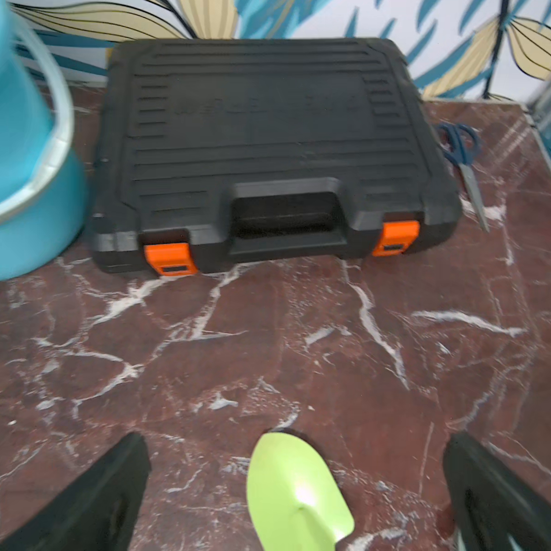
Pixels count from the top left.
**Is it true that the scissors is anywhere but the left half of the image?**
Yes

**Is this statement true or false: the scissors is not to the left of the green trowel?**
True

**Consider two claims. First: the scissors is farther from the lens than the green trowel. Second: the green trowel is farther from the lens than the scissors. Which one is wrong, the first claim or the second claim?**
The second claim

